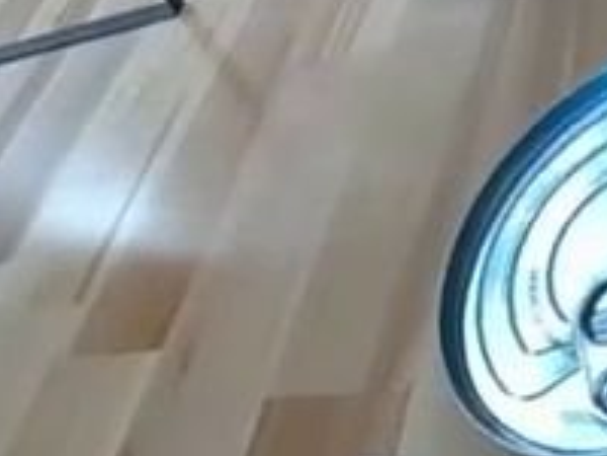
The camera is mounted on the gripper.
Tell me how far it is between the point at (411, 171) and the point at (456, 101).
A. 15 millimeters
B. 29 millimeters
B. 29 millimeters
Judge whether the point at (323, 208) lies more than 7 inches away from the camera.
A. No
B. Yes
B. Yes
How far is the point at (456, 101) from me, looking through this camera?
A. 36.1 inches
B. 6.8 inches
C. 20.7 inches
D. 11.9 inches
D. 11.9 inches
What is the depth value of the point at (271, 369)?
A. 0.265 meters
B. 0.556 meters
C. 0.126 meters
A. 0.265 meters
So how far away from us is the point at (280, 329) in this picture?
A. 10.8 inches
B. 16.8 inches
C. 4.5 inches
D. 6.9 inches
A. 10.8 inches
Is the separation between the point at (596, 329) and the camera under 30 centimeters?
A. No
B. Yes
B. Yes
